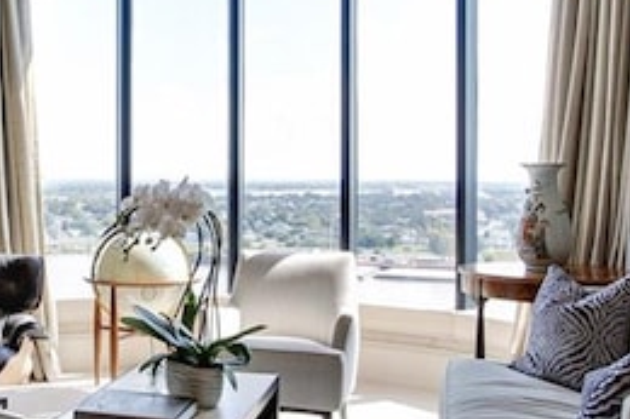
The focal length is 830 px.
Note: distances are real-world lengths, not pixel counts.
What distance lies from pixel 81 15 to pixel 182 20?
2.10ft

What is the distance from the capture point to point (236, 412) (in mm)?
2656

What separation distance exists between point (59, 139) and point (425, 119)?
216cm

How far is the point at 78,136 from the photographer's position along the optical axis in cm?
497

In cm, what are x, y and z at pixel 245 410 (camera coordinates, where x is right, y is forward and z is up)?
(-23, 270, -64)

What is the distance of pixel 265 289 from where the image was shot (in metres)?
4.06

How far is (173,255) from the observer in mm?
4122

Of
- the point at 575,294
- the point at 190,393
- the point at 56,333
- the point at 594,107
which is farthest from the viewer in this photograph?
the point at 56,333

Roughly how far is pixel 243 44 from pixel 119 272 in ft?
5.68

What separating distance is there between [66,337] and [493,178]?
2.60 m

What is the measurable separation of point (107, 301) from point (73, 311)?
595 mm

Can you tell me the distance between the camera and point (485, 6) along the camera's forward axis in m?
4.71

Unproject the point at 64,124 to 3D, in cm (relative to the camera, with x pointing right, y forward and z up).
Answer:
(-155, 494, 53)

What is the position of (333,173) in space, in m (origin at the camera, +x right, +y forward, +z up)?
(0.08, 4.96, 0.22)

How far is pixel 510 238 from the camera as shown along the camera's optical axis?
472 cm

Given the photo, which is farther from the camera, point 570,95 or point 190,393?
point 570,95

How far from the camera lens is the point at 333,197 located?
4.98 meters

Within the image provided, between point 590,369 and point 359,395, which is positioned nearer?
point 590,369

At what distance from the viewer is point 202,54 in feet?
16.3

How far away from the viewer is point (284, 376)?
351 cm

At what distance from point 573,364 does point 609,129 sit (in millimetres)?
1233

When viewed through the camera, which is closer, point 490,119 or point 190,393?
point 190,393

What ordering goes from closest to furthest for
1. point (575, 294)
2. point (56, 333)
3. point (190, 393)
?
point (190, 393), point (575, 294), point (56, 333)
